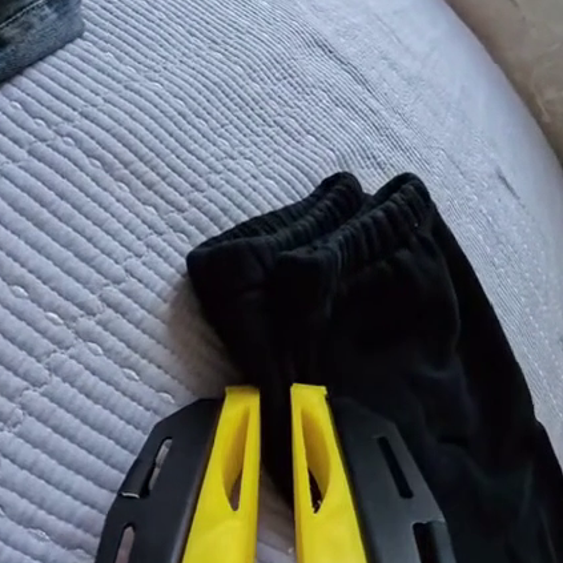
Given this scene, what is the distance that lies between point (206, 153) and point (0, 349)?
6.92 inches

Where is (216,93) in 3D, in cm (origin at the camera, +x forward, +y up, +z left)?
(28.3, 15.0, 5.0)

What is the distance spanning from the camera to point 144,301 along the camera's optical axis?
0.612 ft

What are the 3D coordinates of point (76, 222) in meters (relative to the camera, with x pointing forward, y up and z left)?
(0.182, 0.035, 0.106)

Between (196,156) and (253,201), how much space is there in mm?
49

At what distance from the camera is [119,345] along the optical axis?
17.0cm

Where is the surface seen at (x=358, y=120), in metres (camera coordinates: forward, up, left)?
(0.395, 0.178, -0.082)

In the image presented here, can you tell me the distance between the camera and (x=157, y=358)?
0.583ft

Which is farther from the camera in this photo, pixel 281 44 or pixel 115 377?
pixel 281 44

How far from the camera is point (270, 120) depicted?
0.306m

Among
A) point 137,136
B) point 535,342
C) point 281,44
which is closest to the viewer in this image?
point 137,136

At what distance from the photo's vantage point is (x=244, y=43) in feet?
1.101

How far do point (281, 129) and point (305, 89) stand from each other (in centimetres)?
8.5

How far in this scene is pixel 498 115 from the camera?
0.892 meters

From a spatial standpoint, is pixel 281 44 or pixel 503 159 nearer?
pixel 281 44

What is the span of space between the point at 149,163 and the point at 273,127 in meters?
0.121

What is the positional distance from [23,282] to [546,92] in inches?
81.50

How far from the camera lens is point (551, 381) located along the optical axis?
48.6 cm

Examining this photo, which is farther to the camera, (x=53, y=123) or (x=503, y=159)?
(x=503, y=159)

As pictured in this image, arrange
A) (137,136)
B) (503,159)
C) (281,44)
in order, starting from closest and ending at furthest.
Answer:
(137,136)
(281,44)
(503,159)

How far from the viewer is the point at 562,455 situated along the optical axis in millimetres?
445

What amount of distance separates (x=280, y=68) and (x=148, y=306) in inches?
11.22

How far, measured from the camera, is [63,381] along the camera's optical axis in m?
0.148
